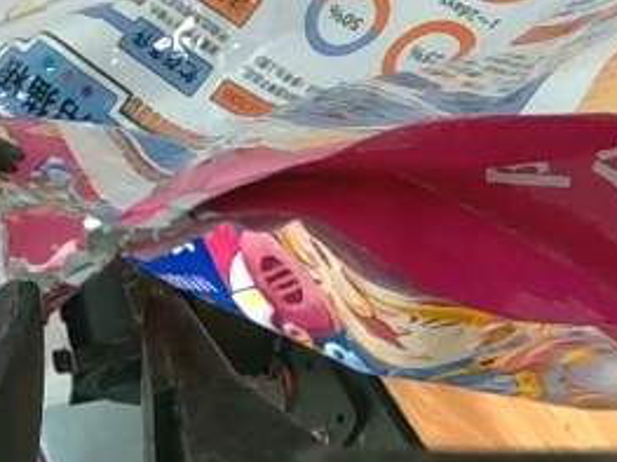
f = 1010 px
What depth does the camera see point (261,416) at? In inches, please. 4 in, roughly.
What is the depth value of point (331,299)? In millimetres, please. About 259 mm.
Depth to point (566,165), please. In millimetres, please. Approximately 177 mm.
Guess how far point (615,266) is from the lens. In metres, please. Depth: 0.18 m.
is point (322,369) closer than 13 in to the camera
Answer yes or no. no
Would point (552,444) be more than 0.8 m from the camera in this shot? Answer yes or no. no
